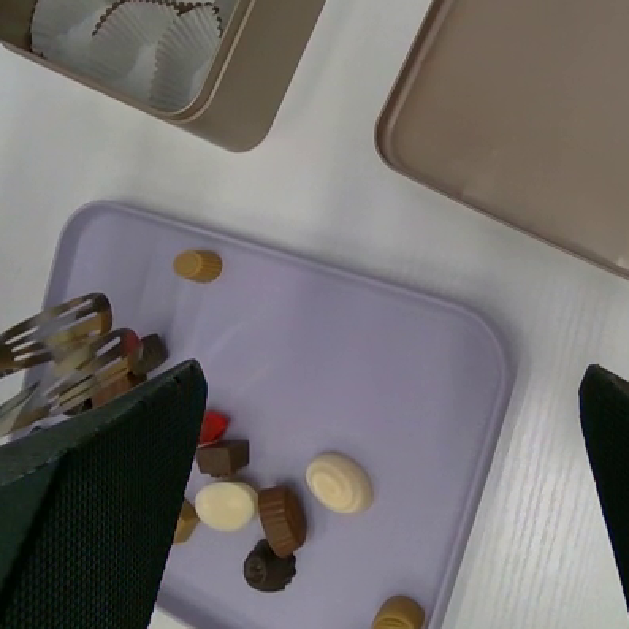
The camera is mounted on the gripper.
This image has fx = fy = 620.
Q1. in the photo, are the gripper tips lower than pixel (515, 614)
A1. No.

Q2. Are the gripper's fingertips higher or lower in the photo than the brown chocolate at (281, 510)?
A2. Higher.

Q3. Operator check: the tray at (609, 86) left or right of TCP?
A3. Right.

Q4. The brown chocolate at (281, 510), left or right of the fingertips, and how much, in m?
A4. 0.060 m to the left.

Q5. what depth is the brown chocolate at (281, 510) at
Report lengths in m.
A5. 0.322 m.

